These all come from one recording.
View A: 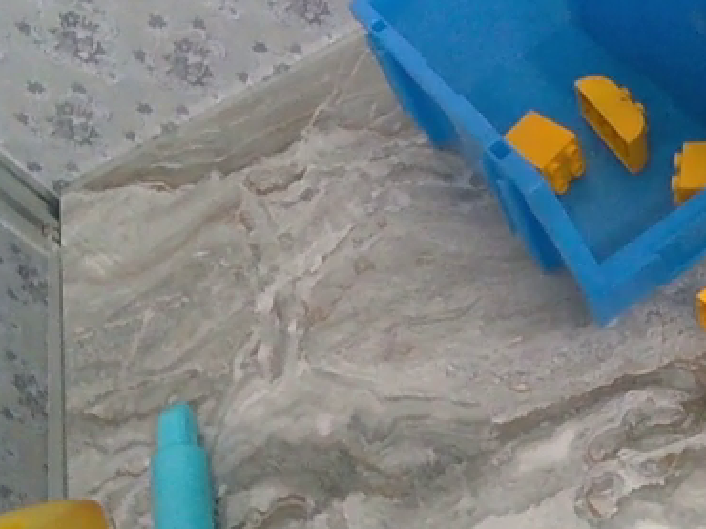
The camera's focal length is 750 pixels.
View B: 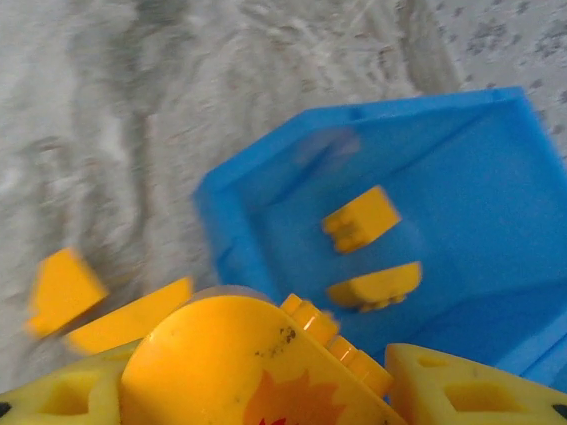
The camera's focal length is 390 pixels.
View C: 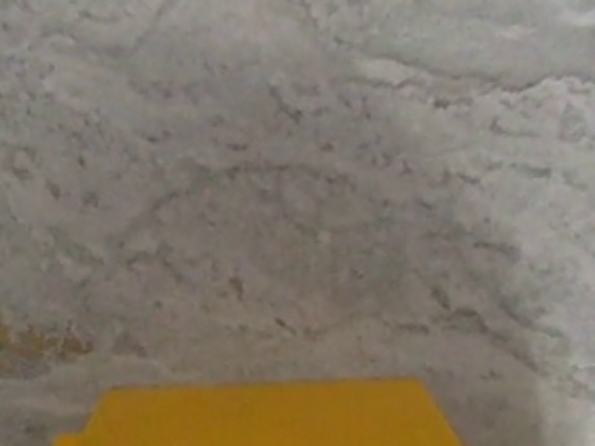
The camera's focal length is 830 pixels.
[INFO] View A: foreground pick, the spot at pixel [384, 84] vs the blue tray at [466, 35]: the blue tray at [466, 35]
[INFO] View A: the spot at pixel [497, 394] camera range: 41.6 centimeters
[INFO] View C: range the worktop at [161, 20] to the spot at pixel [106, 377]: 4.3 centimeters
